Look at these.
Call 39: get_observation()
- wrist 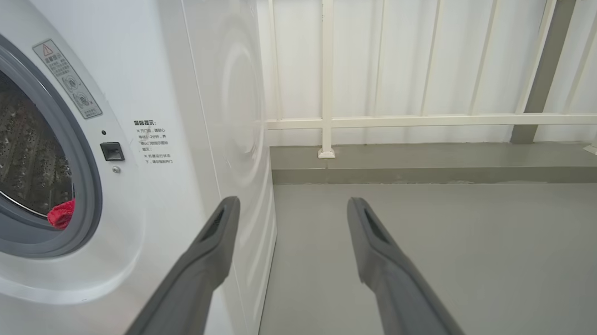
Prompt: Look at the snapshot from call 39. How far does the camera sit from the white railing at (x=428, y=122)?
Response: ~1180mm

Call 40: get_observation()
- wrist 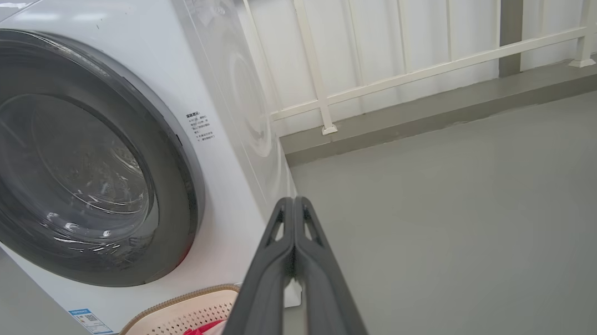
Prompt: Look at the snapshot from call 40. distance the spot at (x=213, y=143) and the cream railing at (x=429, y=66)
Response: ~1198mm

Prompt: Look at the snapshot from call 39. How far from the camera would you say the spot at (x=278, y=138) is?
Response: ~1352mm

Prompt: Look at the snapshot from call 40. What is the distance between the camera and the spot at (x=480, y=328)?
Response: ~484mm

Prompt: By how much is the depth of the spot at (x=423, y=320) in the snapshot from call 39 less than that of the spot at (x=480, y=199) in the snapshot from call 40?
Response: 728mm

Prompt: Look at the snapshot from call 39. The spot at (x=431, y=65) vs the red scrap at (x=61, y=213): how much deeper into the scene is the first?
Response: ~713mm

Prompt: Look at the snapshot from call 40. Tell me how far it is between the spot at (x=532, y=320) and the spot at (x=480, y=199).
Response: ~378mm

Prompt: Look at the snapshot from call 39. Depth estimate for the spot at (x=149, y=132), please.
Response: ~257mm

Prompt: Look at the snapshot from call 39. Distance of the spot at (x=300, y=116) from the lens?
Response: ~1314mm

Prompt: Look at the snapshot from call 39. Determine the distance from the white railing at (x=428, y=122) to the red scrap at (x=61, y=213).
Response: ~1227mm

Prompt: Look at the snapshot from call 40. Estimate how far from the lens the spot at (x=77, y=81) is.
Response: ~350mm

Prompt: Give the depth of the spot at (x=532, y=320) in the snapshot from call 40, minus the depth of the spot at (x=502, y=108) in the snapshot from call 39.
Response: -711mm

